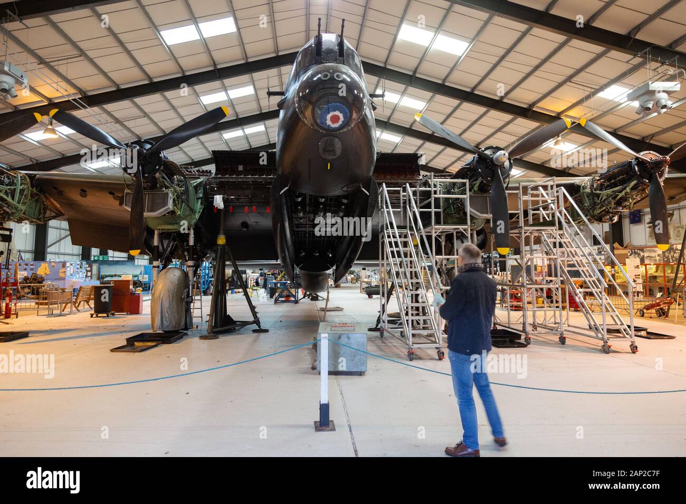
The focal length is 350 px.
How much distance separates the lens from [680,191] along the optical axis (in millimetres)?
11039

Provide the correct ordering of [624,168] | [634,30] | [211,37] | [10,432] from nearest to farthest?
[10,432] < [624,168] < [634,30] < [211,37]

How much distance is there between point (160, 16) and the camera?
42.3ft

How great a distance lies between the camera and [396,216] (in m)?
10.4

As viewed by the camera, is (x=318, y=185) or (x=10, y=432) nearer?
(x=10, y=432)

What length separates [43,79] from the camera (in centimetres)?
1450

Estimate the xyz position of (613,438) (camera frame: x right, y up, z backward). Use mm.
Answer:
(2696, -1865, -3447)

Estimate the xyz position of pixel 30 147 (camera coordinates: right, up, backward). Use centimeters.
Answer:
(-1807, 605, -1998)

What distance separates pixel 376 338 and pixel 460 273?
662 centimetres

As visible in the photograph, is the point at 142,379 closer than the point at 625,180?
Yes

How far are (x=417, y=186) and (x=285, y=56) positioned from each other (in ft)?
45.7

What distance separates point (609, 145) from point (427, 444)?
2451 centimetres

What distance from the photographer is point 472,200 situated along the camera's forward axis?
922 centimetres

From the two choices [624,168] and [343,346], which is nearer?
[343,346]

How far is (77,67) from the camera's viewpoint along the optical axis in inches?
567

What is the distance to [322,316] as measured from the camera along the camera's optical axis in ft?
48.3

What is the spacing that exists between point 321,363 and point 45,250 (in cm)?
4565

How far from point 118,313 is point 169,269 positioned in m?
9.74

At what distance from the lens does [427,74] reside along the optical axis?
746 inches

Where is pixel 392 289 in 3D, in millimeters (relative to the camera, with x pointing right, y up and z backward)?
(1417, -1083, -9930)

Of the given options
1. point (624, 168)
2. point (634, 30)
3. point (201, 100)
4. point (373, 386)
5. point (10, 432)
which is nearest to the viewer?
point (10, 432)

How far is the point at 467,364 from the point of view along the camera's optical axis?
10.3 ft

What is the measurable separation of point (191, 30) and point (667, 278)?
82.5ft
